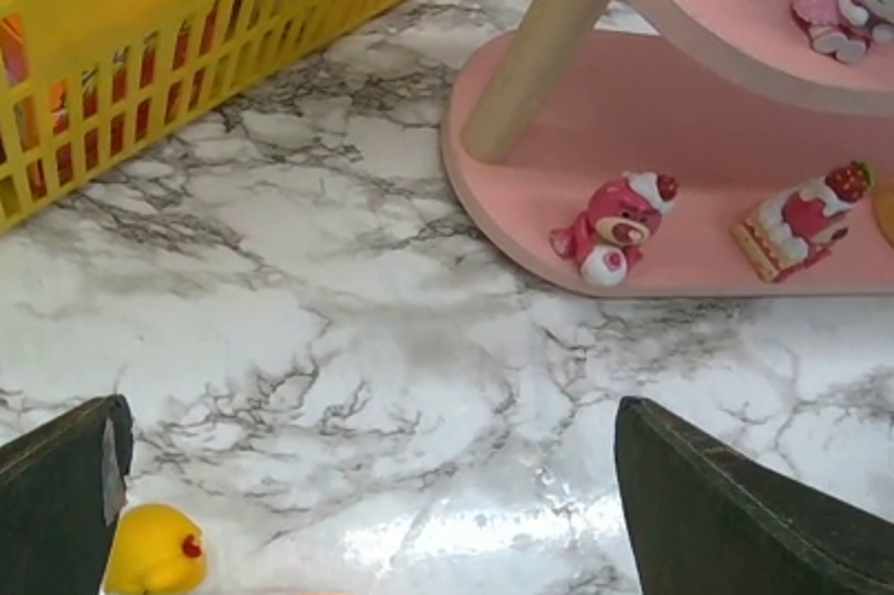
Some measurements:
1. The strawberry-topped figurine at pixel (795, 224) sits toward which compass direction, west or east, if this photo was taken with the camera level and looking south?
west
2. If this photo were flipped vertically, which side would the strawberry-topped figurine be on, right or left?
right
